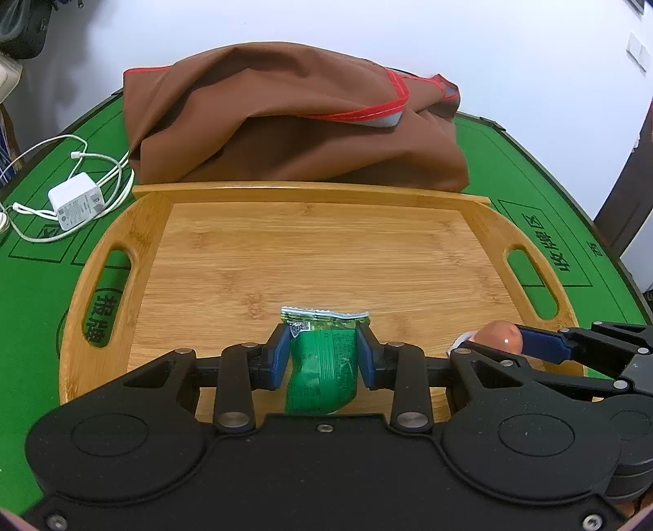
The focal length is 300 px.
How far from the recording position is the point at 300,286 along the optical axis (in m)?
0.213

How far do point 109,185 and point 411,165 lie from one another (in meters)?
0.336

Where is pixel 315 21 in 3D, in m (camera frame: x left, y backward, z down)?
(0.021, -0.523, -0.518)

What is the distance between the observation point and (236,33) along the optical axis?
52.5cm

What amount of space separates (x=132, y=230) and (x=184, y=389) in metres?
0.178

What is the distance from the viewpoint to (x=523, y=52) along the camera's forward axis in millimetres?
539

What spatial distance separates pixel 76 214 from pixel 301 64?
0.889 feet

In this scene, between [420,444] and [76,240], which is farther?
[76,240]

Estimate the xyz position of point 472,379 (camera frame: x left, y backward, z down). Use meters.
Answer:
(-0.042, -0.075, 0.035)

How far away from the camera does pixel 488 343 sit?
6.45 inches

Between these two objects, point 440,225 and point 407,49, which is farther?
point 407,49

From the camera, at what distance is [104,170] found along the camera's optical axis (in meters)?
0.306

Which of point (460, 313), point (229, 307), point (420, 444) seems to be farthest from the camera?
point (460, 313)

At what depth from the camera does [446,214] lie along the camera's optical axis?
0.997 ft

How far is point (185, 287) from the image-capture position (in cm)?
19.8

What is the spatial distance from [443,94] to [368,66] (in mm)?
150

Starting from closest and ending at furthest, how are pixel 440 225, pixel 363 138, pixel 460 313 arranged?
pixel 460 313, pixel 363 138, pixel 440 225

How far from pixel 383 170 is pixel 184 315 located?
0.216 m

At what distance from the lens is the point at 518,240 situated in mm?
249

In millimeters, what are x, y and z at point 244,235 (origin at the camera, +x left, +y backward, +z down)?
(66, -241, -18)

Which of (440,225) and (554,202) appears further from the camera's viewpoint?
(554,202)

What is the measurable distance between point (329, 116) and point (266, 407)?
22.1 cm

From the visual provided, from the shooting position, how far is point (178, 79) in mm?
229
